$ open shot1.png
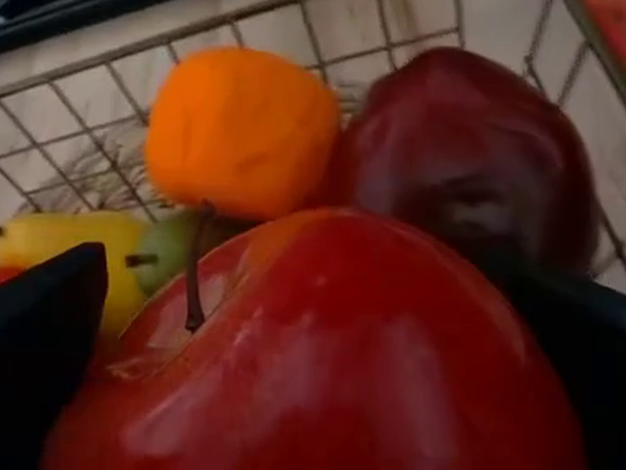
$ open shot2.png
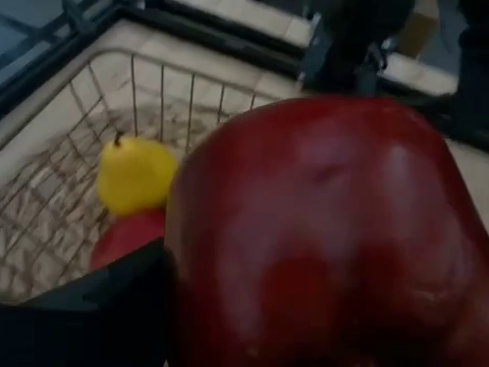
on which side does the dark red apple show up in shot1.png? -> Right
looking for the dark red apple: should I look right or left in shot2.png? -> Right
